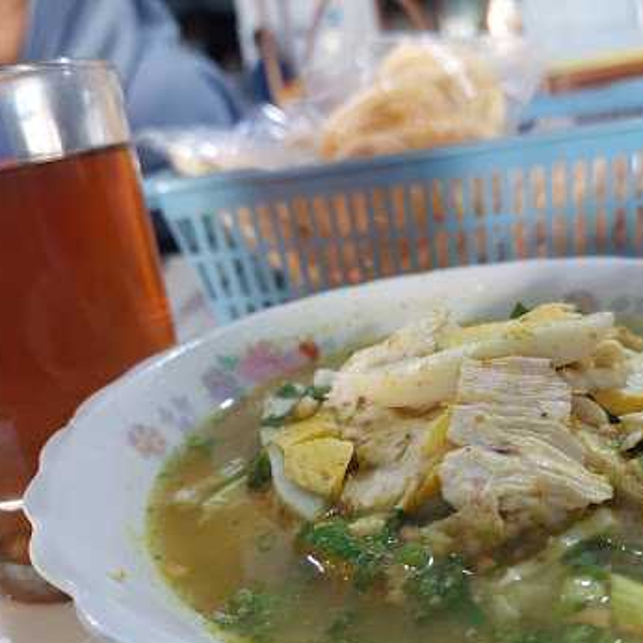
How far is the clear plastic bag @ (372, 104) from me, looking through this camera? -> Roughly 617 mm from the viewpoint.
